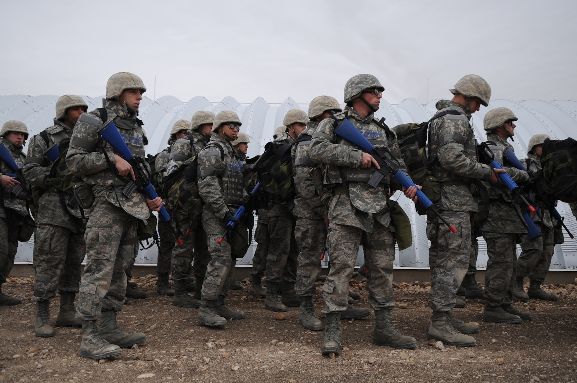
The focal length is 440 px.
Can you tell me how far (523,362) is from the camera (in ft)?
12.4

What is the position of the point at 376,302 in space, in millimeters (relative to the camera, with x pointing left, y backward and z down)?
(-854, -4301, 1075)

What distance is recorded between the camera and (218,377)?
3.48 m

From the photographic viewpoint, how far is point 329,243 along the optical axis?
417 cm

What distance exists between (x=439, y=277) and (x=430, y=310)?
1.64 meters

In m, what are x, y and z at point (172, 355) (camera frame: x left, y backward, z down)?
(1.04, -3.98, 1.46)

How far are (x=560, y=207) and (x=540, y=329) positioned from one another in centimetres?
479

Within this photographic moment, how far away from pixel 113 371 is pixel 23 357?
3.24 feet

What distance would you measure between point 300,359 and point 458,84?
3.33 m

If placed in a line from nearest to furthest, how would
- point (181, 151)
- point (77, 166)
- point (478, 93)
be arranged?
point (77, 166) → point (478, 93) → point (181, 151)

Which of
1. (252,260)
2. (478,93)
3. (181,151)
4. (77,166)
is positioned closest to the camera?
(77,166)

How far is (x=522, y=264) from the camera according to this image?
662 centimetres

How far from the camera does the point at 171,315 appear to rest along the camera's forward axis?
562 centimetres

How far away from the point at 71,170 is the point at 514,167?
200 inches

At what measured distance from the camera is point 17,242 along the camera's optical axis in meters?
6.18

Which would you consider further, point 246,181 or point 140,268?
point 140,268

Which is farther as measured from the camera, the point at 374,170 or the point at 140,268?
the point at 140,268

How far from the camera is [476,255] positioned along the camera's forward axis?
24.3 feet

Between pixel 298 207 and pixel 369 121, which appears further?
pixel 298 207

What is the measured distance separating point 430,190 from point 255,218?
5.30m

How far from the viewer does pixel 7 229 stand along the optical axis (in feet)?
20.0

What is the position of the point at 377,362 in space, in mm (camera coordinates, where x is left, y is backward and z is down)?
(-757, -3768, 1446)

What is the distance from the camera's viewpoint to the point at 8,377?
136 inches
